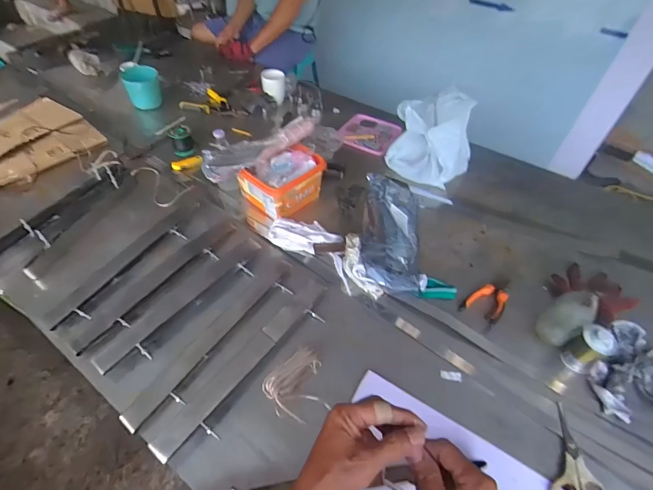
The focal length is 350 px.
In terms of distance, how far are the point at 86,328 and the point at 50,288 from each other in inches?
7.43

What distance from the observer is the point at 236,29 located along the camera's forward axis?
1745 mm

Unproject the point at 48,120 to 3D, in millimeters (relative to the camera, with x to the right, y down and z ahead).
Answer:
(-934, -417, 1182)

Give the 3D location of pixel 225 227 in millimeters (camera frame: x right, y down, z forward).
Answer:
(-259, -44, 899)

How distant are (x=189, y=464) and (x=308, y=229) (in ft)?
1.76

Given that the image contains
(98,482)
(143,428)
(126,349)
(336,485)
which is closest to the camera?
(336,485)

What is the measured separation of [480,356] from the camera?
712 mm

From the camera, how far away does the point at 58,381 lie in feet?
4.57

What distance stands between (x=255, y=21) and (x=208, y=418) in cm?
185.8

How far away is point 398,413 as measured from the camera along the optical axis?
0.36m

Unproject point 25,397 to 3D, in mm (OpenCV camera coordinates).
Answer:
(-1166, 590, 1359)

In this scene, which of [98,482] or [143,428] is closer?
[143,428]

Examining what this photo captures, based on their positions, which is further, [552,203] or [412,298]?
[552,203]

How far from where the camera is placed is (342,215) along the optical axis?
38.63 inches

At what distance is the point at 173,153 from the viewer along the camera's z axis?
3.739 ft

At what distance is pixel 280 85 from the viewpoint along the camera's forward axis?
1322 millimetres

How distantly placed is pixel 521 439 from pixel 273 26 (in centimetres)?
174.9

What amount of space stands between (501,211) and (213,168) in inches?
34.33

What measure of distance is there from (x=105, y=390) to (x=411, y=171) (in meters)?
0.94

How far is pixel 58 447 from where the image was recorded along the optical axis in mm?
1249

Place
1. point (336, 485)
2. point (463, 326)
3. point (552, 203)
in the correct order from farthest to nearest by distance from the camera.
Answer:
point (552, 203) > point (463, 326) > point (336, 485)

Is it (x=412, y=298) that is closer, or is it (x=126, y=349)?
(x=126, y=349)

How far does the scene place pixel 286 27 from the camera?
159.2 centimetres
